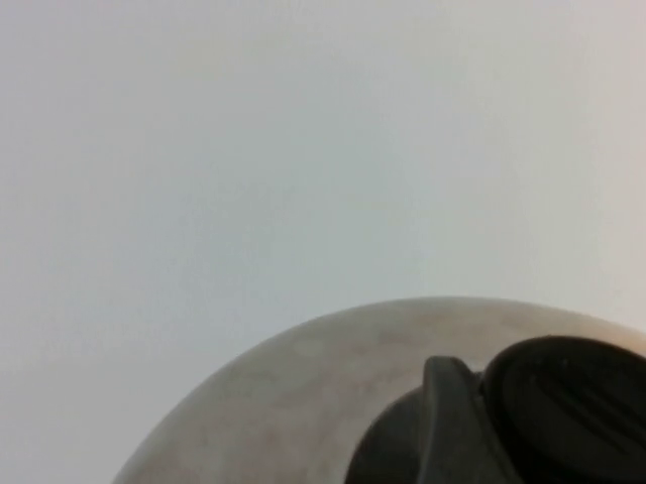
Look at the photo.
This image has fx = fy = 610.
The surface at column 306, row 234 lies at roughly 15 inches from the camera.
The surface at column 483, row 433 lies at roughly 3 inches from the camera.
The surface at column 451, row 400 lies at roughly 4 inches from the camera.
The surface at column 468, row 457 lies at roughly 3 inches from the camera.
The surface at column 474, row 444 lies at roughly 3 inches from the camera.
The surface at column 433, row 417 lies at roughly 3 inches from the camera.
